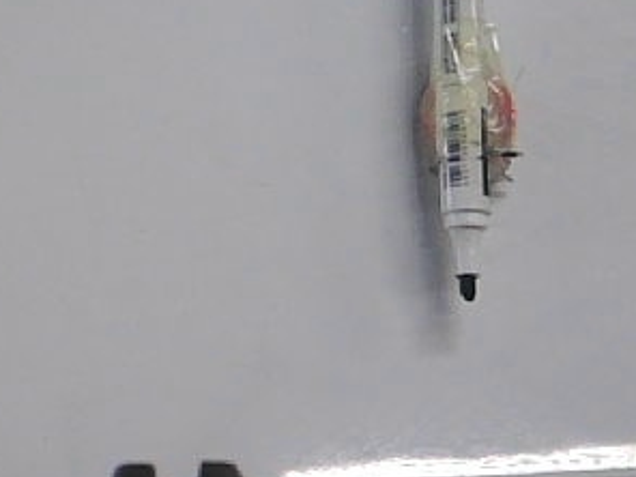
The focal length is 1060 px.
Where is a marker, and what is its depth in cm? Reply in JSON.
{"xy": [458, 13], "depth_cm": 32.9}
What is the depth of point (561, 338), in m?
0.327
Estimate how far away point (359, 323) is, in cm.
32.9
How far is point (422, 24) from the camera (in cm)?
35.6
